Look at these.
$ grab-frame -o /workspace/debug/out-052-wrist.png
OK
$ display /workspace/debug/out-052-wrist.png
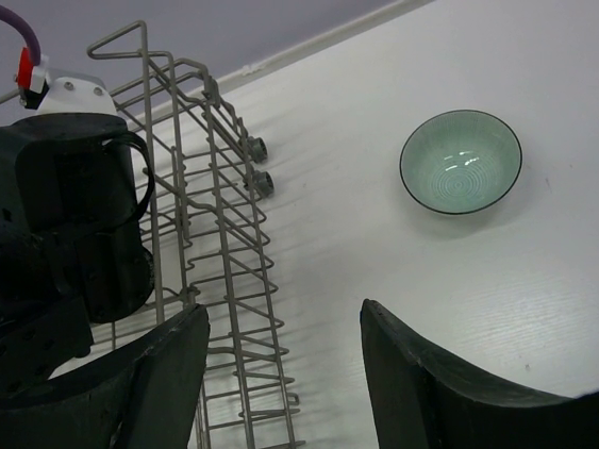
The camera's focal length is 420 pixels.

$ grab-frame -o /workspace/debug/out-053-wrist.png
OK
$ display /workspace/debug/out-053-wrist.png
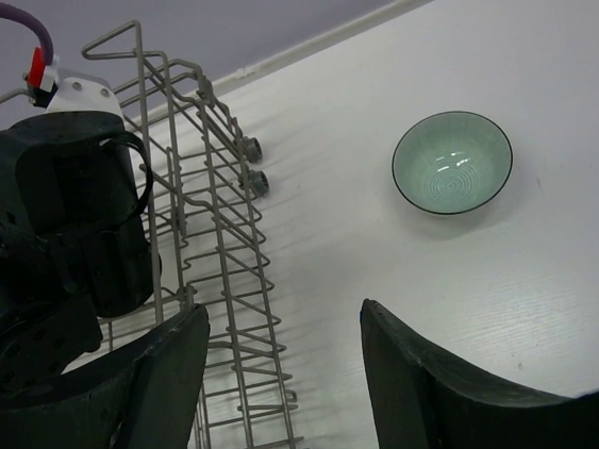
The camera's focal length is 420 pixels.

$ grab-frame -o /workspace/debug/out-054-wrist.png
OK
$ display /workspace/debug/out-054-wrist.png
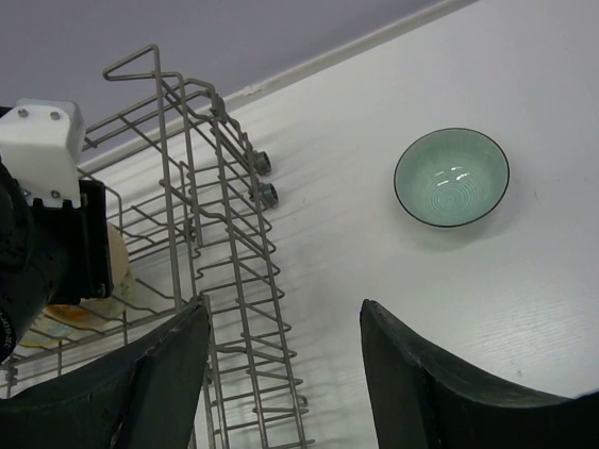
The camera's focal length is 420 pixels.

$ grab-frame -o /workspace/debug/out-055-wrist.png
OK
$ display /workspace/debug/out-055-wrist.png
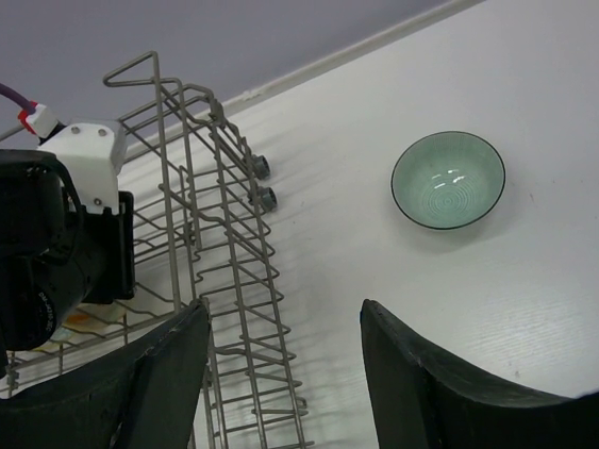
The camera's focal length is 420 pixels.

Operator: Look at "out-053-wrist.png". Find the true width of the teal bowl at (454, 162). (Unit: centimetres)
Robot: 11.2 cm
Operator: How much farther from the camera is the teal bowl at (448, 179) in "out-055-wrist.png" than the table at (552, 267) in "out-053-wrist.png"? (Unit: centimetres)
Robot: 7.4 cm
